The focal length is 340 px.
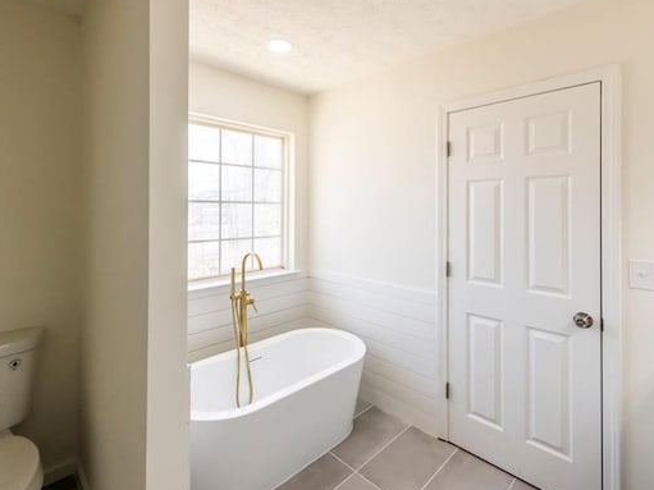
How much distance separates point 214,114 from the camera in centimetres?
241

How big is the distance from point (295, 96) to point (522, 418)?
283 cm

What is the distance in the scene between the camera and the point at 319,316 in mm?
2981

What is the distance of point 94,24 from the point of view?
1.54 meters

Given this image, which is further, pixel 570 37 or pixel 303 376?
pixel 303 376

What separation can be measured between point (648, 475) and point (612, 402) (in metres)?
0.33

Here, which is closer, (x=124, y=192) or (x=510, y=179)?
(x=124, y=192)

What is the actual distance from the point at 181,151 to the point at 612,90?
1.88m

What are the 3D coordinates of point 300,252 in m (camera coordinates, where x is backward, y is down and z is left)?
(-3.02, 0.07, 0.24)

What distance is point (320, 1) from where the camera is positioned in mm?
1654

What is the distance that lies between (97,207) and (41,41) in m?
0.98

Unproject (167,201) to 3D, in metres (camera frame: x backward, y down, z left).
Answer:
(-0.98, -0.13, 0.47)

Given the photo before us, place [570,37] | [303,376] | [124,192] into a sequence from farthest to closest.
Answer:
[303,376] > [570,37] > [124,192]

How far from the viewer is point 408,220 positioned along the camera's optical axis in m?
2.39

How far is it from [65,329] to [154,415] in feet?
3.93

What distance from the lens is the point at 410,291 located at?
2387mm

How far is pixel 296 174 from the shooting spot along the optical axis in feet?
9.75

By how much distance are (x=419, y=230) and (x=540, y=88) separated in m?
1.01

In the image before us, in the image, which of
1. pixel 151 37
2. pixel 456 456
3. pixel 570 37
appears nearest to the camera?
pixel 151 37

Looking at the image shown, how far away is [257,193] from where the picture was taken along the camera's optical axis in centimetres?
284

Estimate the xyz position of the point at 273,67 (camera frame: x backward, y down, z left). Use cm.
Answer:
(-240, -124, 38)

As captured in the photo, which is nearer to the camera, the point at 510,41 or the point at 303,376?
the point at 510,41

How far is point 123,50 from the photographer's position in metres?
1.15
